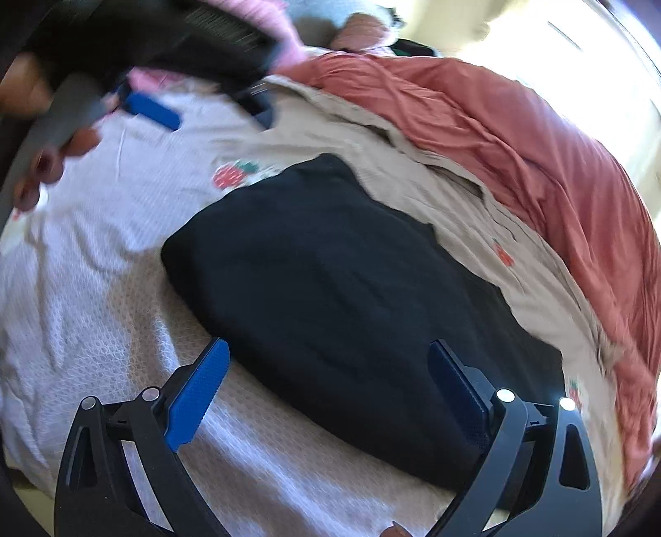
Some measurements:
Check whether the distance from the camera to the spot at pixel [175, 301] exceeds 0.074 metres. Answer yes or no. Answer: Yes.
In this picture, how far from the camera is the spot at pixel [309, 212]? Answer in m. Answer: 0.209 metres.
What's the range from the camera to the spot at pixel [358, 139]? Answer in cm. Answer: 41.5 centimetres.
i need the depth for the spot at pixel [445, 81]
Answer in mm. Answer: 462 millimetres.
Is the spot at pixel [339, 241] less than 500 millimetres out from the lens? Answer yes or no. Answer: Yes.
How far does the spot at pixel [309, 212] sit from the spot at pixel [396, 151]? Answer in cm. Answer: 34.3 centimetres.
